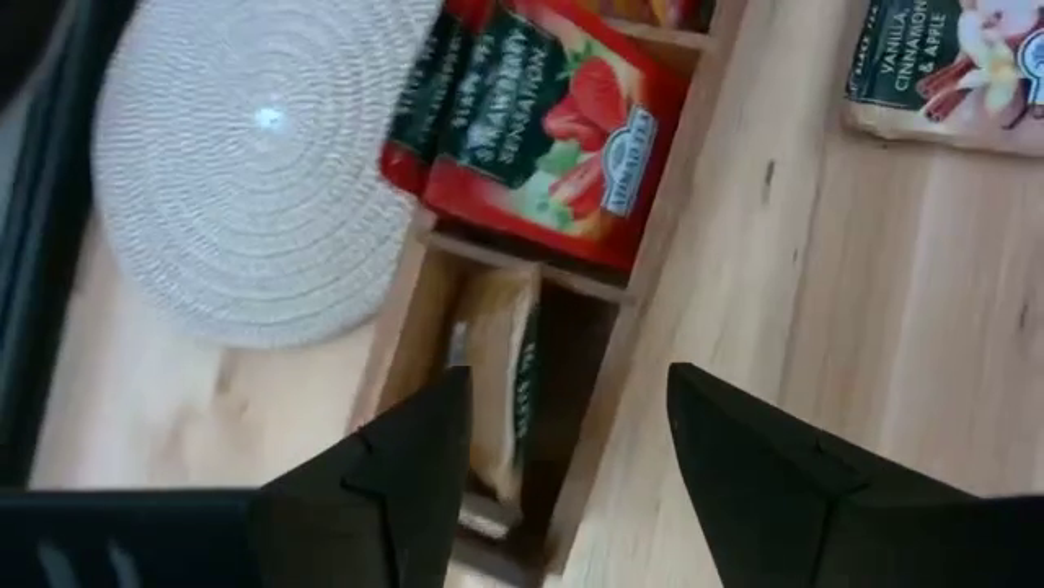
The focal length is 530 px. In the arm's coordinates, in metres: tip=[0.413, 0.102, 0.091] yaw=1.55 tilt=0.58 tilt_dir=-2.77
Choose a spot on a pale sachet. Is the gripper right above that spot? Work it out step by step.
Pale sachet: at (501, 384)
Spot straight below the gripper: (597, 392)
Offset right in the picture ≈ -0.024 m
Offset up in the picture ≈ 0.003 m
Picture right, in the arm's axes = (cos(yaw), sin(yaw)) = (cos(1.55), sin(1.55)) = (0.021, 1.000)
Picture up, in the arm's axes = (-sin(yaw), cos(yaw)) = (-1.000, 0.021)
Move = offset right · picture right + offset up · picture up = -0.024 · (0.021, 1.000) + 0.003 · (-1.000, 0.021) = (-0.004, -0.024) m
Target = tip + move = (0.413, 0.102) + (-0.004, -0.024) = (0.409, 0.078) m
Length of the move = √((-0.004)² + (-0.024)²) = 0.024 m
Lined up (within 0.02 m)? 0.024 ≥ 0.02, so no
